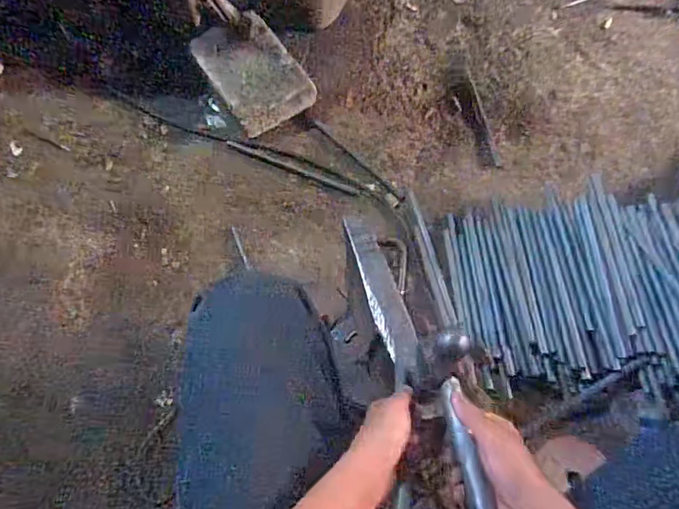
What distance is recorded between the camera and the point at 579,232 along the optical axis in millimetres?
1035

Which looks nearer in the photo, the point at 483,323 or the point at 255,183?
the point at 483,323

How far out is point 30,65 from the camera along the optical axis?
1.160 meters

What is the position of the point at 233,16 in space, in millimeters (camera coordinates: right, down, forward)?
(-252, -569, 1180)

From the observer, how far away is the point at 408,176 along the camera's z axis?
1.175 meters

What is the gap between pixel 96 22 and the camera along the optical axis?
116.5 centimetres

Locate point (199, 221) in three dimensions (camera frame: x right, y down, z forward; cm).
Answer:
(-31.1, -7.3, 110.4)

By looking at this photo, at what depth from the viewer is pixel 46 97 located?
118.5cm

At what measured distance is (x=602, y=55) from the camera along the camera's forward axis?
1353 mm

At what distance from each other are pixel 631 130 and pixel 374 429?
1.147 metres

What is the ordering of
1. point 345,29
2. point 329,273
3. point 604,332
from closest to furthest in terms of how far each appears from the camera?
point 604,332
point 329,273
point 345,29

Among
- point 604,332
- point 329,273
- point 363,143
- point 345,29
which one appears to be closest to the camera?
point 604,332

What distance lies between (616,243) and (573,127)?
0.384 metres

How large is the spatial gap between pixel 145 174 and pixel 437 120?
2.358 ft

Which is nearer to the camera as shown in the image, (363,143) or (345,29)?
(363,143)

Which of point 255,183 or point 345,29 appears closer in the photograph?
point 255,183

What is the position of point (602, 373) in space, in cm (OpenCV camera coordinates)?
(48.3, 21.7, 90.9)

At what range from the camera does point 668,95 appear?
1290 millimetres

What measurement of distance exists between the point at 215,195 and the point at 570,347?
0.808 m

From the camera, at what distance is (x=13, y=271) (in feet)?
3.243

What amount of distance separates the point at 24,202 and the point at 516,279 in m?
1.073

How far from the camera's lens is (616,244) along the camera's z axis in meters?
1.002

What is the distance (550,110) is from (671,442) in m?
0.809
